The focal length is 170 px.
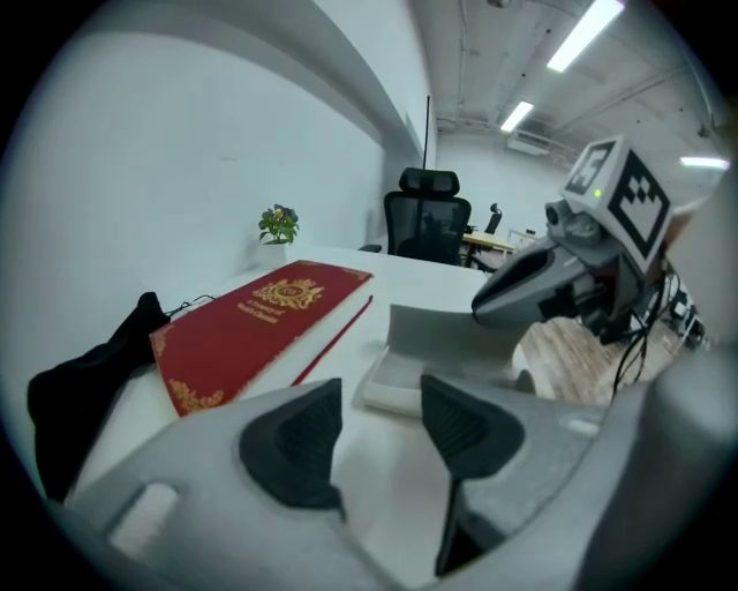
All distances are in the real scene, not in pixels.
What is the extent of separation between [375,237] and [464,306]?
102.6 cm

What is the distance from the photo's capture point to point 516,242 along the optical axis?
3.039 meters

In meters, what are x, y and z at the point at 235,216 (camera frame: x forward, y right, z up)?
(0.333, -0.331, 0.190)

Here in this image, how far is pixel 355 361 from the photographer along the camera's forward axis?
0.184 m

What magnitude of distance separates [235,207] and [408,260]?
0.482m

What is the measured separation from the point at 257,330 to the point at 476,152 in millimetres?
4706

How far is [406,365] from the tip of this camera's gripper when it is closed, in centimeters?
7.8

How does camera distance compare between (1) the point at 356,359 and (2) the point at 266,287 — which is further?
(2) the point at 266,287

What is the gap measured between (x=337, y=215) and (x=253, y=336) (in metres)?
0.712

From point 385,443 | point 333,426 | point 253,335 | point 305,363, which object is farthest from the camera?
point 305,363

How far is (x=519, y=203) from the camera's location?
2.879 m

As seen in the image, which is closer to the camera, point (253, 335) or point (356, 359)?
point (253, 335)

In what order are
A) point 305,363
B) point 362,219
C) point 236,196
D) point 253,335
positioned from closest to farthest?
point 253,335, point 305,363, point 236,196, point 362,219

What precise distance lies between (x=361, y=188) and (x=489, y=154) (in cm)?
401.2

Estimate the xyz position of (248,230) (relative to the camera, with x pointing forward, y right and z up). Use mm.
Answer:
(377, -323, 168)

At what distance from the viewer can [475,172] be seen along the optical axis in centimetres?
297.5

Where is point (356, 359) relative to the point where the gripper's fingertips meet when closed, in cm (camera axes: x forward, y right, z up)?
(7.7, -2.7, -1.8)

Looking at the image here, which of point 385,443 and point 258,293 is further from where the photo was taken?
point 258,293

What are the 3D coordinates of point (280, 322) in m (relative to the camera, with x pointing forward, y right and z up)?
(0.162, -0.094, -0.027)

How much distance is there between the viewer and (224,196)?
0.953 feet

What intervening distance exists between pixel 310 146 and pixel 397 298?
596mm

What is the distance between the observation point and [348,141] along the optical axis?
25.06 inches

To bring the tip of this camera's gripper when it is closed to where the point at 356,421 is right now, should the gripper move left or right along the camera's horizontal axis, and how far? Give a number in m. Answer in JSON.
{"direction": "left", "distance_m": 0.022}

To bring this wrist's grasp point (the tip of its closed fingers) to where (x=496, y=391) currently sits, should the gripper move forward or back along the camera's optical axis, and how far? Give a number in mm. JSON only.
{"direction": "back", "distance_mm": 58}

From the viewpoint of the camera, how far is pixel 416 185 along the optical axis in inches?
34.83

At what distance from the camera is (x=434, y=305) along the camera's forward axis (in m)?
0.295

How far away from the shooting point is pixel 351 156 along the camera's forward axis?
2.268 feet
